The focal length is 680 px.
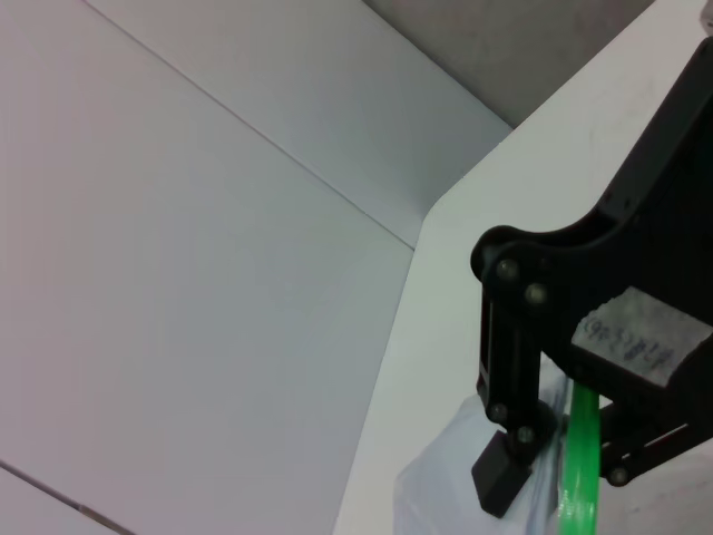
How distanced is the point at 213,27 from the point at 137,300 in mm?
329

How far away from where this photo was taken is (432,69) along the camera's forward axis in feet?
3.125

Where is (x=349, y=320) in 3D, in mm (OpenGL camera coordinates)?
(0, -43, -587)

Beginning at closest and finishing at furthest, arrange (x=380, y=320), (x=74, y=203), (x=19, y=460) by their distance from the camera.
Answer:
1. (x=19, y=460)
2. (x=74, y=203)
3. (x=380, y=320)

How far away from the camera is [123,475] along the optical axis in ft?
1.286

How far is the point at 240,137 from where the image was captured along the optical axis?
0.607m

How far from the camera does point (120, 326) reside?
430 millimetres

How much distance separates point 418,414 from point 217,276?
0.178 m

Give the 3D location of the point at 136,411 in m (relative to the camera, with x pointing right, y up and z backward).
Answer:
(-0.129, -0.086, -0.414)

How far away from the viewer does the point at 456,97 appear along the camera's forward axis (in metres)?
0.964

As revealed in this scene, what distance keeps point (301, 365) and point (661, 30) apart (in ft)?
1.209

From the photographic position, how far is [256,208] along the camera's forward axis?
0.577 m

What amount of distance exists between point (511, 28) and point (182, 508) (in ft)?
2.505

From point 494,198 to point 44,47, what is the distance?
1.232 feet

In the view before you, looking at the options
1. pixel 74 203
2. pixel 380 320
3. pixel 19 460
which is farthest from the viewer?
pixel 380 320

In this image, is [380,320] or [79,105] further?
[380,320]

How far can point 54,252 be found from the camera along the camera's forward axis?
42.3 cm

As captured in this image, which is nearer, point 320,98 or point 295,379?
point 295,379

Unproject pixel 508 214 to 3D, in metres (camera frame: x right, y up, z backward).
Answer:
(0.129, 0.045, -0.548)

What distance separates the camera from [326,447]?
1.650 feet

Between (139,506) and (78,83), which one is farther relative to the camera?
(78,83)

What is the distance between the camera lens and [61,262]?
42.3cm

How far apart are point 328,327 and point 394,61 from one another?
46.2 cm
